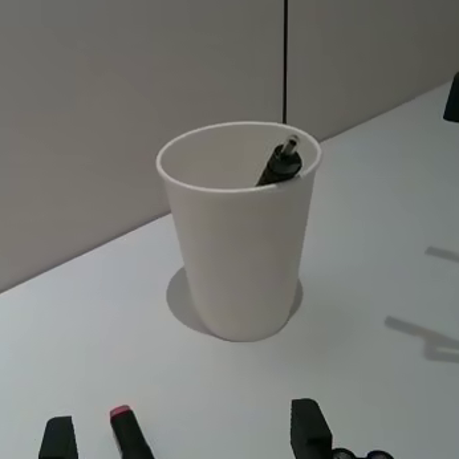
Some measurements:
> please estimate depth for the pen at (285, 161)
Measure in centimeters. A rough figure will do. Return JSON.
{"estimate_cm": 24}
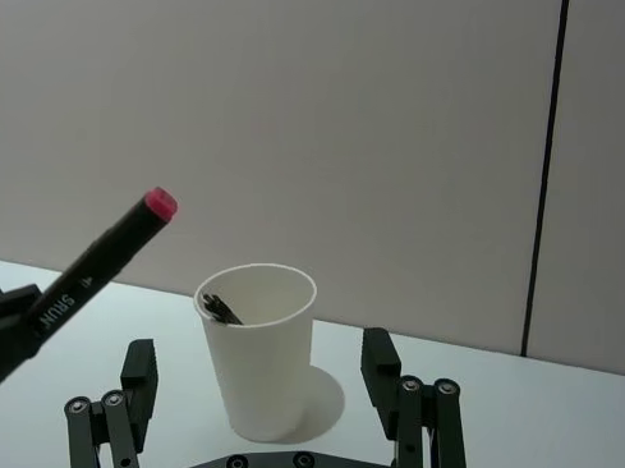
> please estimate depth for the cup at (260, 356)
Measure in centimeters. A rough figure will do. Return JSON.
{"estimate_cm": 34}
